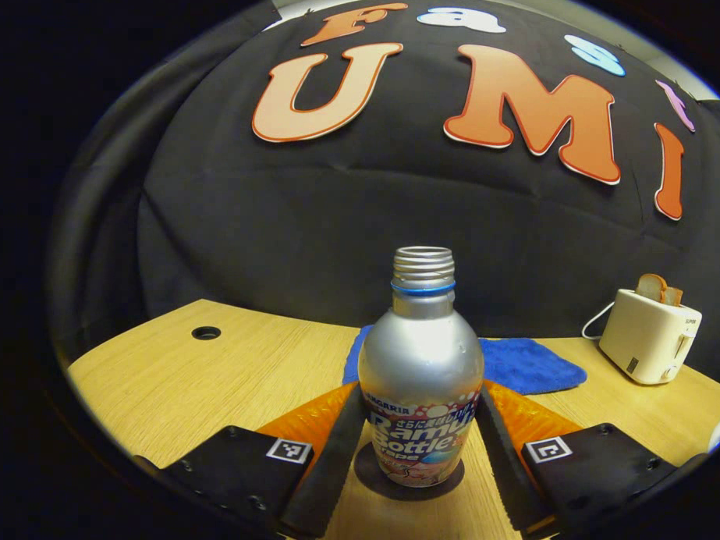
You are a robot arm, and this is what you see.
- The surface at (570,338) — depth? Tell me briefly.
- 14.7 inches.
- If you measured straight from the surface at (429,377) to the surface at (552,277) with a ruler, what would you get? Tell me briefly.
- I get 15.8 inches.
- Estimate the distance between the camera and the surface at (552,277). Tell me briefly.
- It's roughly 13.5 inches from the lens.
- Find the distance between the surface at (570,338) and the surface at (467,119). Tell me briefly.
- Roughly 21.1 inches in a straight line.
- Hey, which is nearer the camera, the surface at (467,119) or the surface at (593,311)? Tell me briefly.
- Pretty sure it's the surface at (467,119).
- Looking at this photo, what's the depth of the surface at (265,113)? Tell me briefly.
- 14.3 inches.
